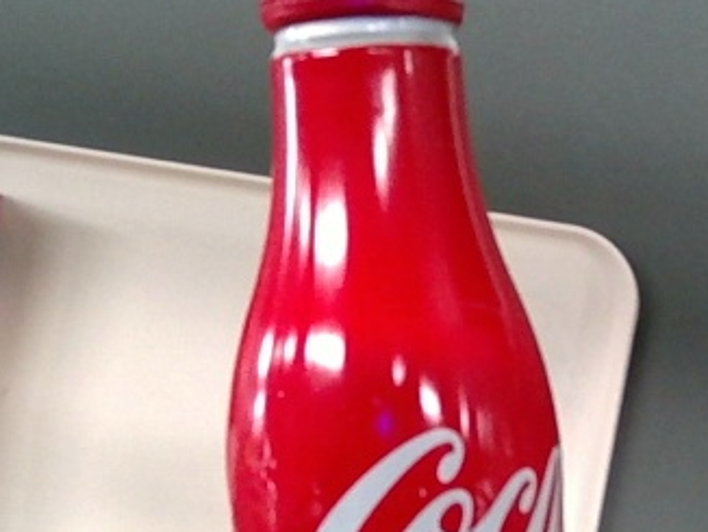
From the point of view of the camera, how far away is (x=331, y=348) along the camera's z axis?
0.342 feet

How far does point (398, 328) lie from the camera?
0.338 ft

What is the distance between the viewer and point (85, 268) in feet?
1.427

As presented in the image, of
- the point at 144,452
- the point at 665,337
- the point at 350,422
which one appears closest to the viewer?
the point at 350,422

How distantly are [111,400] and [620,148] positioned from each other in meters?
0.273

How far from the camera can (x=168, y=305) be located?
423 millimetres

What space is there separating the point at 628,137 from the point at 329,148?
0.305 meters

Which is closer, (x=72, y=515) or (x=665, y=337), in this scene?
(x=665, y=337)

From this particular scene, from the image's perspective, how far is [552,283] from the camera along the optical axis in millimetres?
379

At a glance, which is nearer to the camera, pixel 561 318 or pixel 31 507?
pixel 561 318

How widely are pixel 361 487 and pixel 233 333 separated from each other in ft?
1.042

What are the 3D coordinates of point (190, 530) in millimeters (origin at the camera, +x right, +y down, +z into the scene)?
(-78, 128, 405)

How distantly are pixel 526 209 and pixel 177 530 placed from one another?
0.227 metres

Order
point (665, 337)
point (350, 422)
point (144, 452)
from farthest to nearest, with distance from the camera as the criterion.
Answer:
point (144, 452) → point (665, 337) → point (350, 422)

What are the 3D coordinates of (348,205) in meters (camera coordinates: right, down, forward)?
(0.000, -0.007, 0.107)

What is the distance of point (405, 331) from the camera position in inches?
4.06

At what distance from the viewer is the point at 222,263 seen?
16.52 inches

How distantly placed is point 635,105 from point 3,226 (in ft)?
1.036

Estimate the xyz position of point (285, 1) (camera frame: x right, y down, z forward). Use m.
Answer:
(-0.008, -0.033, 0.110)

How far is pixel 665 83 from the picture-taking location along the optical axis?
0.379 metres

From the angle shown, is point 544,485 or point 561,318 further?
point 561,318

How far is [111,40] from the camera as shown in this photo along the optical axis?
453 millimetres

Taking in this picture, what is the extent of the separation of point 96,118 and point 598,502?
0.311 meters
